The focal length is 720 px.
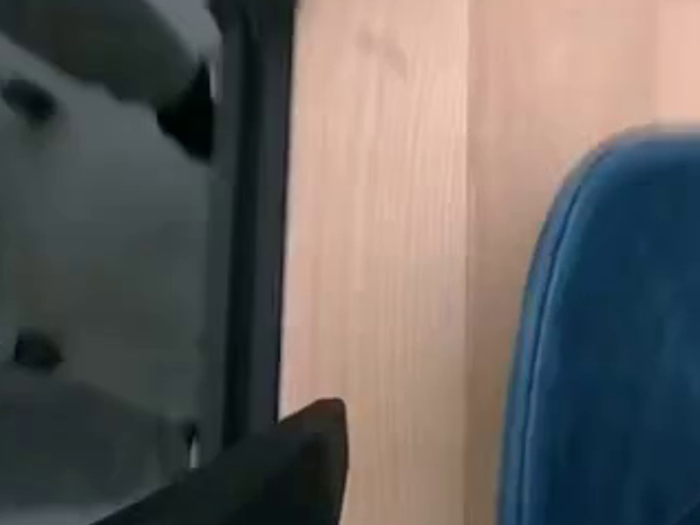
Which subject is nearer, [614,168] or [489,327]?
[614,168]

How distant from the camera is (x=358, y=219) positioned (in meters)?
0.184

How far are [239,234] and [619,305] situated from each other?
0.330ft

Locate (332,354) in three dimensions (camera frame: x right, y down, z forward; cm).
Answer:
(-0.4, 2.3, 17.9)

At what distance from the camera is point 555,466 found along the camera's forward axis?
11.4 cm

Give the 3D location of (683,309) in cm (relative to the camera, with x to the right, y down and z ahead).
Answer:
(6.6, 0.9, 13.2)

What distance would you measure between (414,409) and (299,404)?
29mm

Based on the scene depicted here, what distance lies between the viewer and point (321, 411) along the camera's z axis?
0.100 metres

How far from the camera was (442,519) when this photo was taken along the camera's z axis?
166 mm

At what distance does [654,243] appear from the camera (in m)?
0.132

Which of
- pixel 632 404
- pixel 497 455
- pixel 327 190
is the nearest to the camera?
pixel 632 404

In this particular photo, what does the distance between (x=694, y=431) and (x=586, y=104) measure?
0.283 feet

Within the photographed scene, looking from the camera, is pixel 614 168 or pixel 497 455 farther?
pixel 497 455

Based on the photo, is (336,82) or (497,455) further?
(336,82)

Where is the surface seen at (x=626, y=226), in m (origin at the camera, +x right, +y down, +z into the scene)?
(0.052, -0.007, 0.130)

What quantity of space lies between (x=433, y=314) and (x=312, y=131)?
5.7 centimetres

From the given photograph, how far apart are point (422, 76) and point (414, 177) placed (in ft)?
0.088

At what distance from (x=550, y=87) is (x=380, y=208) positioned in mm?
53

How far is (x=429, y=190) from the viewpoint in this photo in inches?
7.10

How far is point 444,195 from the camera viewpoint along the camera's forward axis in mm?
179

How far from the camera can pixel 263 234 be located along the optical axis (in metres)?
0.189

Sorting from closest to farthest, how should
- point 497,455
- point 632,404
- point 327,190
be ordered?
point 632,404
point 497,455
point 327,190

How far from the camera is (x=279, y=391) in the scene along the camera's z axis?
181 millimetres
